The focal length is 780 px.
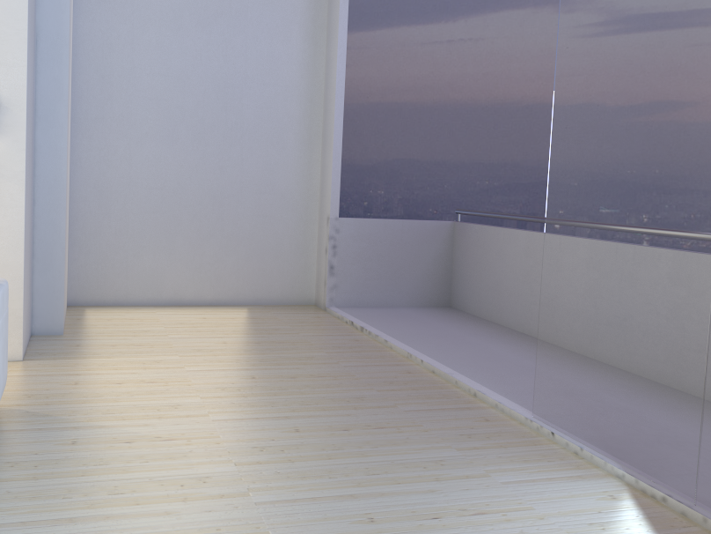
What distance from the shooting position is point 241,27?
6292 mm

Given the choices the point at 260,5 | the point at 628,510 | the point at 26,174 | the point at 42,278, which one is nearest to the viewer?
the point at 628,510

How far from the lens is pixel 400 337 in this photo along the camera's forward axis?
17.4ft

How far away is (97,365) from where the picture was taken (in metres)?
4.25

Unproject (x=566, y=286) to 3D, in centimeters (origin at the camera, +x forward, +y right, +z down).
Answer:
(333, 89, 8)

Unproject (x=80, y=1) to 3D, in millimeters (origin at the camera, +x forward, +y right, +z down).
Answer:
(5872, -2104, -2029)

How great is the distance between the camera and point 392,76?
9793 mm

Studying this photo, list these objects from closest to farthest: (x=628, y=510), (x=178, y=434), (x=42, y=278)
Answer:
(x=628, y=510) → (x=178, y=434) → (x=42, y=278)

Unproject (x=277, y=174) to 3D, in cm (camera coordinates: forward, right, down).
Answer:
(653, -66, -77)

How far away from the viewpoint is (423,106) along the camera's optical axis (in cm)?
960

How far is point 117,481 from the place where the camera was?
2.66m

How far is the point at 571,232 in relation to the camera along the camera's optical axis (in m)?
3.30

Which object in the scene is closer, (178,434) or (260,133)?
(178,434)

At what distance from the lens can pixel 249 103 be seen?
6.39 m

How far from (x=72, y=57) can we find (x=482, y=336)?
12.2 ft

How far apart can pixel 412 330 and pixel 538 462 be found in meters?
2.55

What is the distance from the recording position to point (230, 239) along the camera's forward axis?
255 inches

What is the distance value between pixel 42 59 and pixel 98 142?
1303 mm

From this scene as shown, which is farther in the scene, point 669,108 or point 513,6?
point 513,6

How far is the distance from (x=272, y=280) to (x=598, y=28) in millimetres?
4023

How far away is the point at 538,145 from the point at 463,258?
114 inches

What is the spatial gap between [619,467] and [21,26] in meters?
3.59

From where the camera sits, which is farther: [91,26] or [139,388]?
[91,26]
